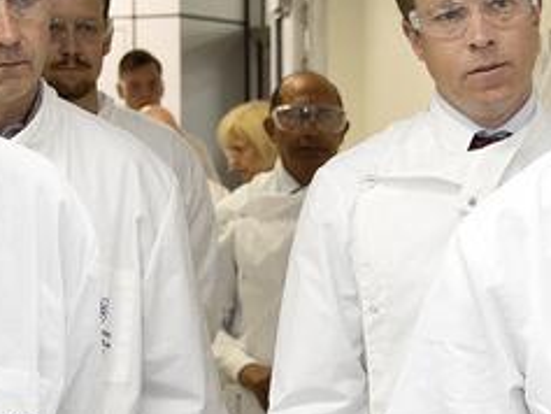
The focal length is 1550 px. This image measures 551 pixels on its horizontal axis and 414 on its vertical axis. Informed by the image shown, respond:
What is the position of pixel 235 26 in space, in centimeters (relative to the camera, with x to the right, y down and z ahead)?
(-23, -105, 904)

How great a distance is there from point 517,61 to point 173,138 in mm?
1462

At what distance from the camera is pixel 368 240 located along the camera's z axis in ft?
7.65

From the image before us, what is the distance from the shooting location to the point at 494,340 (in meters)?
1.56

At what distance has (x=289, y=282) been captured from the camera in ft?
8.11

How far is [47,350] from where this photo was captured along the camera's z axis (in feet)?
5.34

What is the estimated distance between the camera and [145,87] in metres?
6.34

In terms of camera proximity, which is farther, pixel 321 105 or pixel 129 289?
pixel 321 105

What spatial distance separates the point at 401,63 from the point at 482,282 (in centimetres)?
465

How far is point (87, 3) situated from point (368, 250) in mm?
1038

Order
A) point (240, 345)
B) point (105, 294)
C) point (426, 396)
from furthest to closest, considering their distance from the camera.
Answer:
point (240, 345) → point (105, 294) → point (426, 396)

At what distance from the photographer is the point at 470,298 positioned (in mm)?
1583

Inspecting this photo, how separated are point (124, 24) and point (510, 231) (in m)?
7.15

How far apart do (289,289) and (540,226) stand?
2.99ft

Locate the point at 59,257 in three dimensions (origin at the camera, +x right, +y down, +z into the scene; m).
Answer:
(-0.23, 0.05, 1.67)

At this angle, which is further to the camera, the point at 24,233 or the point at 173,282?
the point at 173,282

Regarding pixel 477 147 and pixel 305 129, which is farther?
pixel 305 129

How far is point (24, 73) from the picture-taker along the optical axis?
2.32 m

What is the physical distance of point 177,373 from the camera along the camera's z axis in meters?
2.26

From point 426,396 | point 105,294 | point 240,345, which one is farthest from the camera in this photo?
point 240,345

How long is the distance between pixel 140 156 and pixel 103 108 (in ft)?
3.56

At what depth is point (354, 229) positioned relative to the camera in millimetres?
2360

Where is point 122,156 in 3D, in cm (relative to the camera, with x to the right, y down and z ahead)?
(-23, -8, 236)
